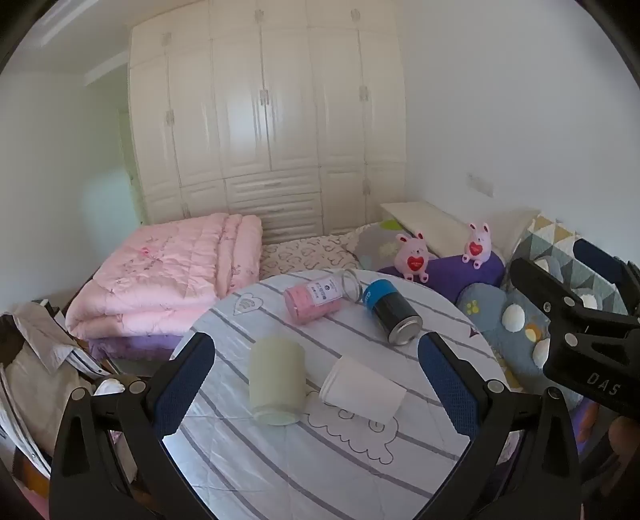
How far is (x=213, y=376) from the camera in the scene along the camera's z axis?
1.094 ft

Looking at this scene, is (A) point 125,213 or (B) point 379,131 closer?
(B) point 379,131

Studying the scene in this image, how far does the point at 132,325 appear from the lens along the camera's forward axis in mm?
789

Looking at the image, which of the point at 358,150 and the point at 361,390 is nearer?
the point at 361,390

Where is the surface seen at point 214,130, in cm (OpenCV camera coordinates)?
(-78.7, -104.4, 162.0)

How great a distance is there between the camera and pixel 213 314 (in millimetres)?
461

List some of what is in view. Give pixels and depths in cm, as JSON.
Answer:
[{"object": "toppled pale green jar", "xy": [276, 386], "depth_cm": 26.1}]

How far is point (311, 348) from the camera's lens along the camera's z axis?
38.3cm

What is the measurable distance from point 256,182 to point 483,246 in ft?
5.506

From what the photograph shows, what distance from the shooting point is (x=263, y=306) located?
0.479 meters

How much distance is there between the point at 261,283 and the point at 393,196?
187.1cm

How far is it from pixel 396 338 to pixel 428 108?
1.790 m

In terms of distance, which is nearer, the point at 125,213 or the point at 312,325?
the point at 312,325

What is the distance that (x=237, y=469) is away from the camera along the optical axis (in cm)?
20.5

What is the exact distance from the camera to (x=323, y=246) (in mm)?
1612

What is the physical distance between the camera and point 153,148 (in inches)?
61.83

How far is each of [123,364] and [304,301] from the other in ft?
3.903

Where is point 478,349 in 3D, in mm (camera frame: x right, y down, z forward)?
(277, 145, 332)
